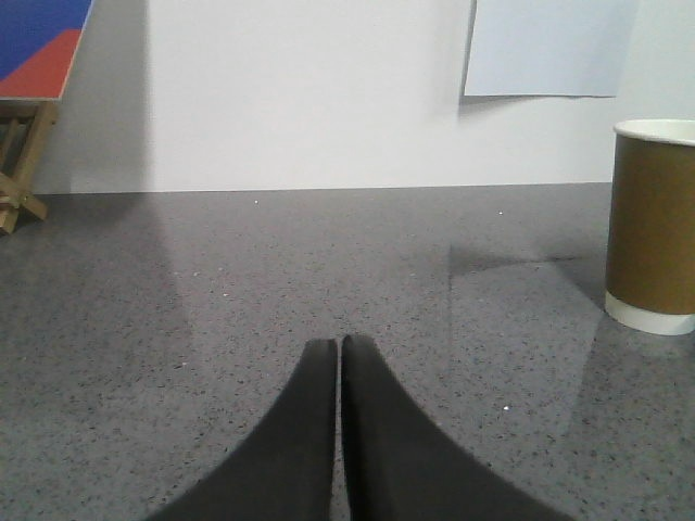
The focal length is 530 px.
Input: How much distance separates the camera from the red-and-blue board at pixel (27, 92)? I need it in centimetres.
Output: About 44.1 centimetres.
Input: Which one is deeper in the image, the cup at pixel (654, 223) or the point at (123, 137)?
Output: The point at (123, 137).
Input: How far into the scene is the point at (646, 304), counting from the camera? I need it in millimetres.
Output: About 354 millimetres.
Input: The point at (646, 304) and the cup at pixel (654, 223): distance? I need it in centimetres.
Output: About 5.7 centimetres.
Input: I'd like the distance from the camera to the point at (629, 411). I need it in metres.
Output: About 0.283 metres.
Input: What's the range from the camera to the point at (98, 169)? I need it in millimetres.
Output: About 678 millimetres.
